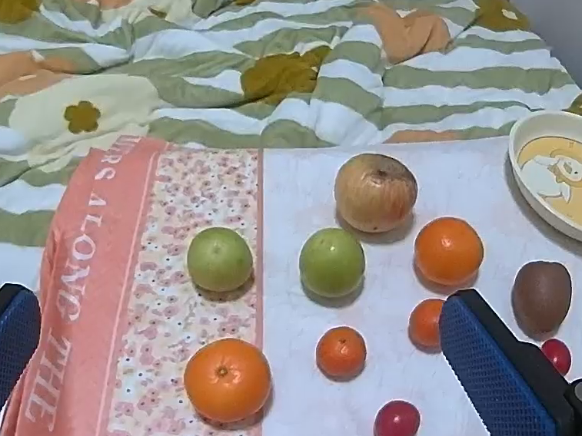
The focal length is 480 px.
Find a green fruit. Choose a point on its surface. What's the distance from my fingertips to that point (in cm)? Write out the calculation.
Where the fingertips would meet: at (241, 278), depth ≈ 13.1 cm
Green fruit: at (332, 255), depth ≈ 34.6 cm
Forward = object depth - fingertip depth = 34.6 - 13.1 = 21.5 cm
Right of the fingertips ≈ 6.8 cm
Down from the fingertips ≈ 4.0 cm
Distance = √(forward² + right² + down²) = √(21.5² + 6.8² + 4.0²) = 22.9 cm
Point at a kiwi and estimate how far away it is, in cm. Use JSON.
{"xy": [542, 282], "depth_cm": 31.7}
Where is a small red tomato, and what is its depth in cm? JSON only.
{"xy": [397, 424], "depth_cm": 26.5}
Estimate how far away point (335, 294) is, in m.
0.35
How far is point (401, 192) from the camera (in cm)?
37.7
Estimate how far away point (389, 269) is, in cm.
38.5
